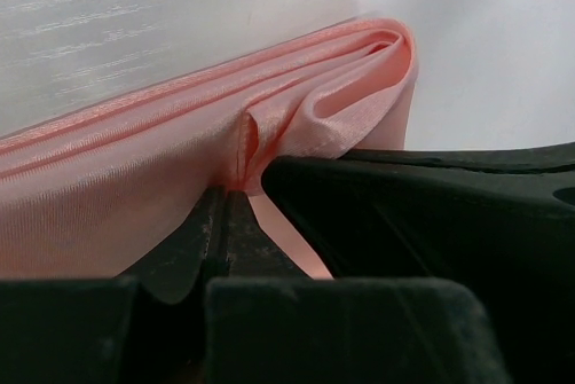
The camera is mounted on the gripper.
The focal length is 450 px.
The Euclidean distance from the gripper fingertips to the pink cloth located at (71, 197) is 5.1 cm.
